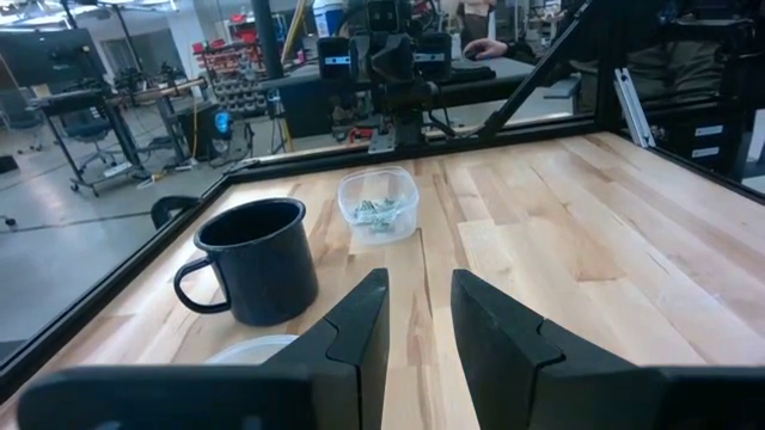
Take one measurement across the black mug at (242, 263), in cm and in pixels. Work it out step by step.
Actual size ≈ 9.6 cm
Edges: (233, 208), (252, 324)
Size in pixels = √((252 - 233)² + (324 - 208)²) = 118 px
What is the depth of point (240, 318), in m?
0.303
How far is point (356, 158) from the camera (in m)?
0.558
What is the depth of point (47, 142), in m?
3.543
